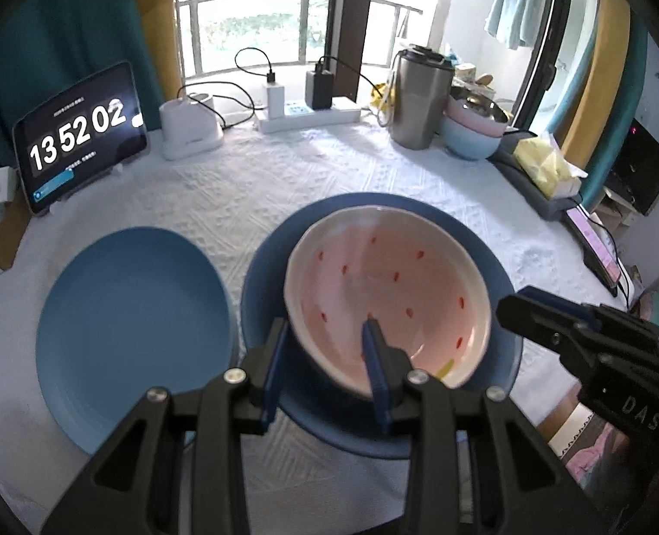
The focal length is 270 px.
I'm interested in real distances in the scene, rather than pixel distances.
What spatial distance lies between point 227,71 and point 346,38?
1.57m

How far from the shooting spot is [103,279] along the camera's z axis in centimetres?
18.0

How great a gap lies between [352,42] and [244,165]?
1.316ft

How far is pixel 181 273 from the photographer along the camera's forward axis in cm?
19.9

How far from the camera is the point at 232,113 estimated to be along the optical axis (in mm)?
415

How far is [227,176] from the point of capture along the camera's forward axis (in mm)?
311

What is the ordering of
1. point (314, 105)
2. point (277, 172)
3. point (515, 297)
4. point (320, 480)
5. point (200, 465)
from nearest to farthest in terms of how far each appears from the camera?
point (200, 465) < point (515, 297) < point (320, 480) < point (277, 172) < point (314, 105)

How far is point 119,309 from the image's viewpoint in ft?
0.58

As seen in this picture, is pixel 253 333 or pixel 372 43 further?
pixel 372 43

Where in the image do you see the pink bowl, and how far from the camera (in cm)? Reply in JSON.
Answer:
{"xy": [385, 293], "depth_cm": 17.0}

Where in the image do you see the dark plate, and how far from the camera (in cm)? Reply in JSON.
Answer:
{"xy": [494, 275], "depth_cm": 15.6}

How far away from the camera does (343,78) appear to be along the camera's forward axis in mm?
494

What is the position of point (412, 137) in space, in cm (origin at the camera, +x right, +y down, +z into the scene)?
(13.4, -20.8, 37.6)

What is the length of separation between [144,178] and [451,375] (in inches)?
16.38

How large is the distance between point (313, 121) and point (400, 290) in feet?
1.17

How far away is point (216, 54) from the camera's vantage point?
50.23 inches

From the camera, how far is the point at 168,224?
25.5cm

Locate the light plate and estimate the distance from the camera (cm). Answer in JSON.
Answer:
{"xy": [130, 328], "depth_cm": 17.4}

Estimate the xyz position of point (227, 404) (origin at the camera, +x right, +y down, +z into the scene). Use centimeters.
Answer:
(-2.9, 4.0, 6.5)
